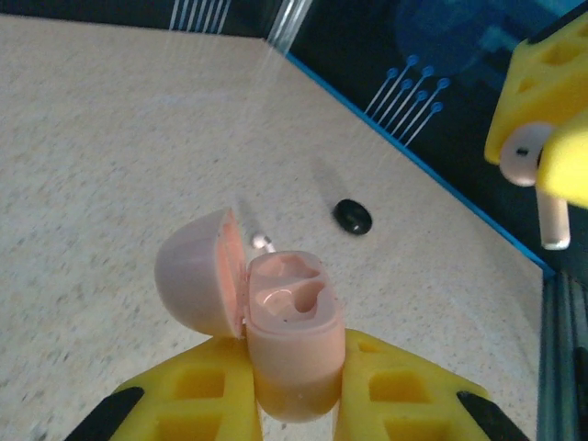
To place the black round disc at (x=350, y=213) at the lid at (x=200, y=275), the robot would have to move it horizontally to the left in the image.
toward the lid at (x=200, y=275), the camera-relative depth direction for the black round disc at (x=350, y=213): closer
